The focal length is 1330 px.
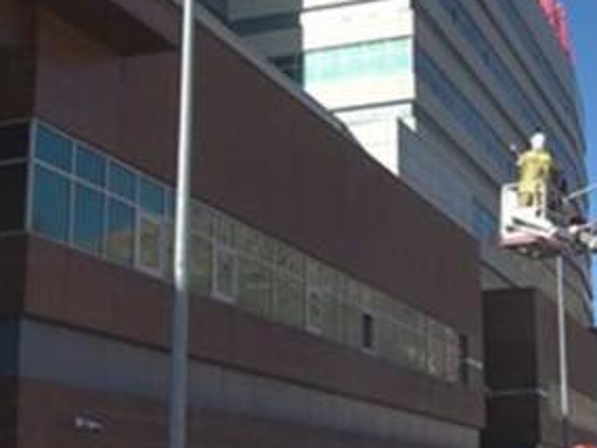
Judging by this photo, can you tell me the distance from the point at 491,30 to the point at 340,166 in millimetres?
38239

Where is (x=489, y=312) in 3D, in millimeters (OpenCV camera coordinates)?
(6576, 3070, 45565)

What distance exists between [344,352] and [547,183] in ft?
28.1

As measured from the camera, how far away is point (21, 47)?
2064 cm

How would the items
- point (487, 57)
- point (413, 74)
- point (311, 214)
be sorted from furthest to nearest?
point (487, 57), point (413, 74), point (311, 214)

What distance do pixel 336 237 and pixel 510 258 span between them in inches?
1234

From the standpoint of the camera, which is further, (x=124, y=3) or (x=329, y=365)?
(x=329, y=365)

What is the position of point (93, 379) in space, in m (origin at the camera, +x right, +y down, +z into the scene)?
(-3.16, 2.42, 20.91)

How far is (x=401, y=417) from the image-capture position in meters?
33.8

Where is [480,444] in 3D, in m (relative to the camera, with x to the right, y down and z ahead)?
(6.01, 7.31, 43.51)

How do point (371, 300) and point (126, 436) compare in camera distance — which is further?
point (371, 300)

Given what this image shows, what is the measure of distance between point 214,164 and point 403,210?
36.5ft

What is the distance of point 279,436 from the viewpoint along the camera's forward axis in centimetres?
2661

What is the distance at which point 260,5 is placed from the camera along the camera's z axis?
5845 cm

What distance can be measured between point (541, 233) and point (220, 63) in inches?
272

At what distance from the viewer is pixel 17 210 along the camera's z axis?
2010cm

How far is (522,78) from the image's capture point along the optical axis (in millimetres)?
73259

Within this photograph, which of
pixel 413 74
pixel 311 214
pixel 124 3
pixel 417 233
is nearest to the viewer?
pixel 124 3

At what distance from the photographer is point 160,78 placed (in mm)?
23671

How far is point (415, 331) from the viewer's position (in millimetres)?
35157

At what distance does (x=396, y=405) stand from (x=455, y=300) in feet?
21.2

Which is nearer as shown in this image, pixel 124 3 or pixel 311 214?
pixel 124 3

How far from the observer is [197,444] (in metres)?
23.4
